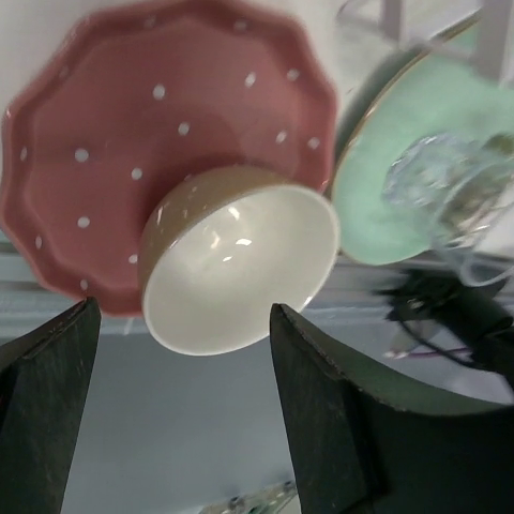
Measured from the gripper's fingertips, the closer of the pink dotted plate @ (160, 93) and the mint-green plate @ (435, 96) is the pink dotted plate.
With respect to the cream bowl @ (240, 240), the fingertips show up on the left side of the frame.
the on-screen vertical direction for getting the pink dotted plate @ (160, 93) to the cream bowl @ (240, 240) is down
